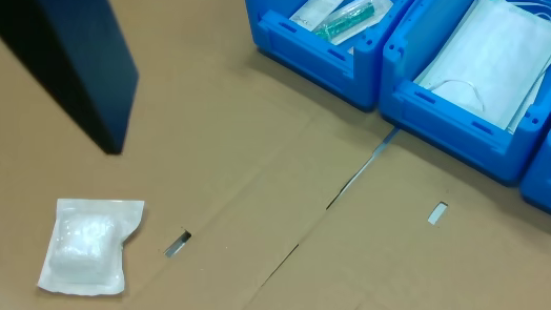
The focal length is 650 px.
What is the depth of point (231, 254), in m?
0.548
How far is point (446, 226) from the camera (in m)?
0.584
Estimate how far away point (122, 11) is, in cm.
72.2
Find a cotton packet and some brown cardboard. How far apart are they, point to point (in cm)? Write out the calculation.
Cotton packet: at (93, 228), depth ≈ 51.6 cm
Brown cardboard: at (238, 158), depth ≈ 61.1 cm
Gap across the image ≈ 11.4 cm
Depth gap = 61.1 - 51.6 = 9.5 cm
Total distance = √(gap across the image² + depth gap²) = √(11.4² + 9.5²) = 14.8 cm
